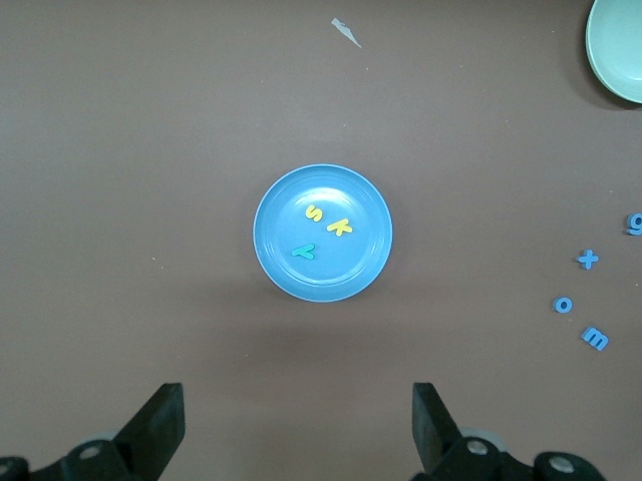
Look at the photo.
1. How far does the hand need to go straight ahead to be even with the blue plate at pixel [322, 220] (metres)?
0.410
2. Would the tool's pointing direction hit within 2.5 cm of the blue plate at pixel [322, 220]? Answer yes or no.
no
